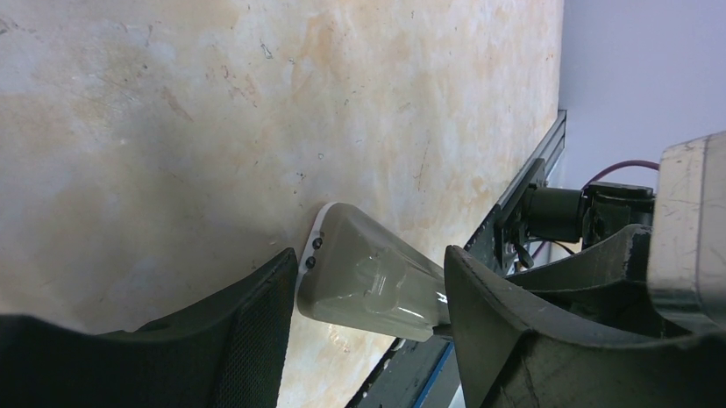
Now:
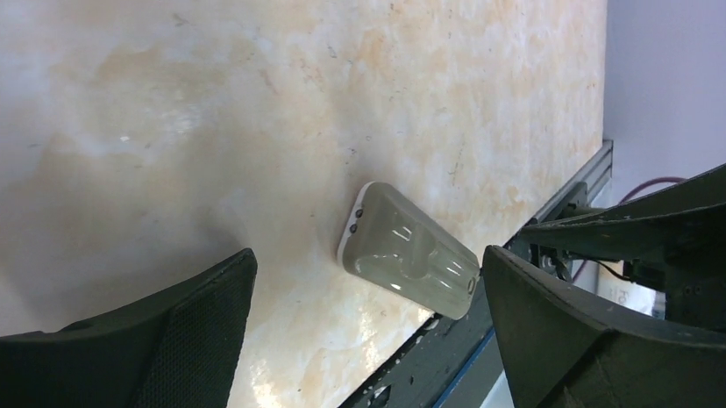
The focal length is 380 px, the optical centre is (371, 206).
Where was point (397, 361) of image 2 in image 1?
[364, 394]
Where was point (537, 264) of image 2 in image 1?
[499, 253]
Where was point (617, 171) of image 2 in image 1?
[570, 141]
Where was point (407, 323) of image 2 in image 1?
[373, 351]
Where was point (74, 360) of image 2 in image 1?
on the gripper
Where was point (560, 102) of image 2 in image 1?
[522, 78]
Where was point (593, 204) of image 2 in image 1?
[549, 177]
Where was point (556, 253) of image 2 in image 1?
[518, 237]
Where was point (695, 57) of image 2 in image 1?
[648, 26]
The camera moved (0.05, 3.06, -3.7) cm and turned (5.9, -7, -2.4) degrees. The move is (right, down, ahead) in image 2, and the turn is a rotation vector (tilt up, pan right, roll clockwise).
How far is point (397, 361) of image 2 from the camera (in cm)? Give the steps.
Same point in image 1: (364, 394)
Lens distortion: small
Without the rotation = (364, 394) rotated by (-5.9, 7, 2.4) degrees = (402, 447)
Disparity in y = 447 - 361 = 86 px
Pixels from centre = 447 - 206 = 241 px
Depth = (focal length * move down - pixels from centre * move ahead) / disparity = (380 * 3.06 - 241 * (-3.7)) / 86 = (1162.8 - (-891.7)) / 86 = 2054.5 / 86 = 23.9 cm
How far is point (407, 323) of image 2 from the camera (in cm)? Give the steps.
Same point in image 1: (373, 351)
Lens distortion: small
Without the rotation = (373, 351) rotated by (-5.9, 7, 2.4) degrees = (414, 400)
Disparity in y = 400 - 323 = 77 px
Pixels from centre = 400 - 206 = 194 px
Depth = (focal length * move down - pixels from centre * move ahead) / disparity = (380 * 3.06 - 194 * (-3.7)) / 77 = (1162.8 - (-717.8)) / 77 = 1880.6 / 77 = 24.4 cm
